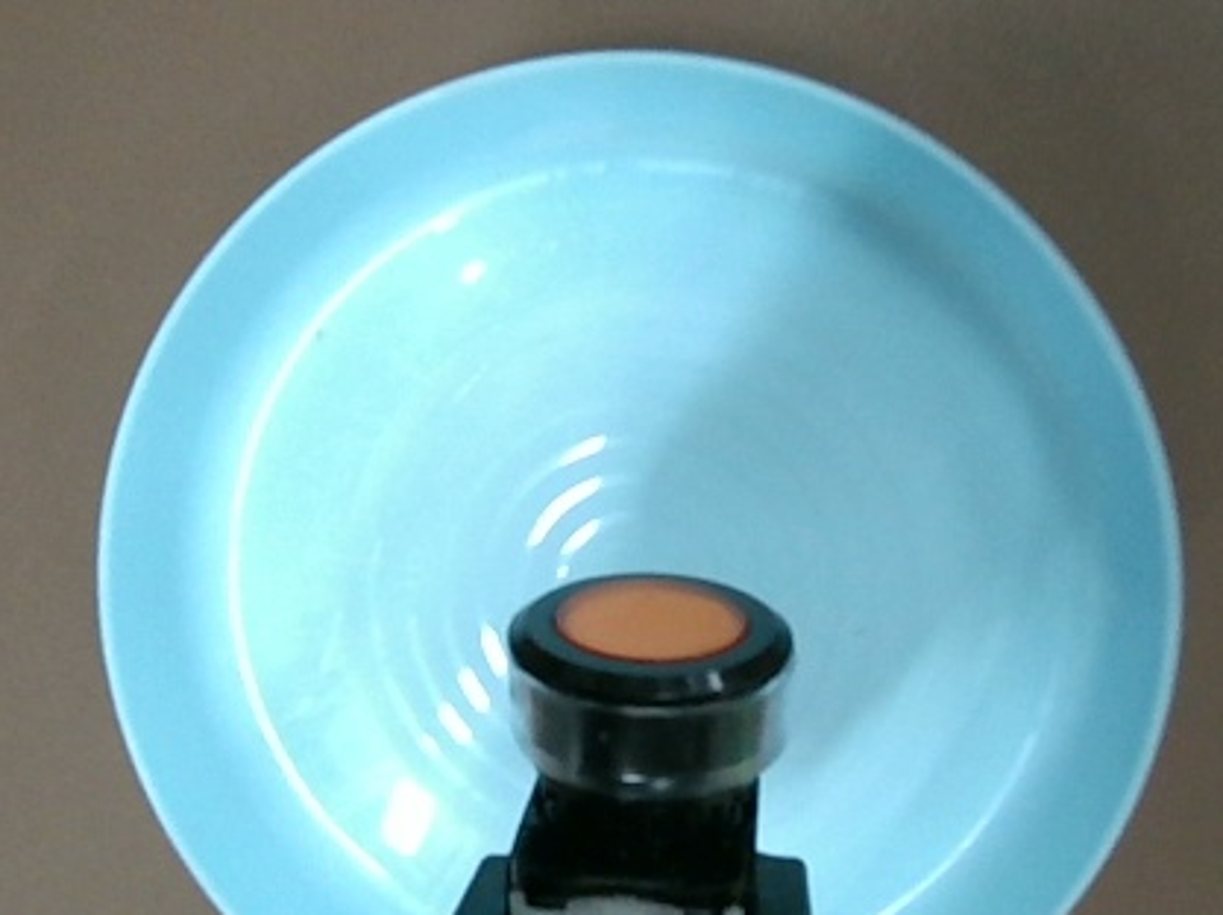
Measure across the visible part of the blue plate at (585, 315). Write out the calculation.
Real size ~ 18.3 cm
Opposite edges: (105, 504), (1177, 553)
Size in pixels = sqrt((1177 - 105)**2 + (553 - 504)**2) = 1073 px
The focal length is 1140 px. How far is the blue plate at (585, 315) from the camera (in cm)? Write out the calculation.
Depth = focal length * real size / size in pixels = 1140 * 18.3 / 1073 = 19.4 cm
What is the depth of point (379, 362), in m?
0.201
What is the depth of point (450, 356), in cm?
20.1
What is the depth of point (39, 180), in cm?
20.5
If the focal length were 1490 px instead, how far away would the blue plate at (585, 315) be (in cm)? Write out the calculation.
Depth = focal length * real size / size in pixels = 1490 * 18.3 / 1073 = 25.4 cm
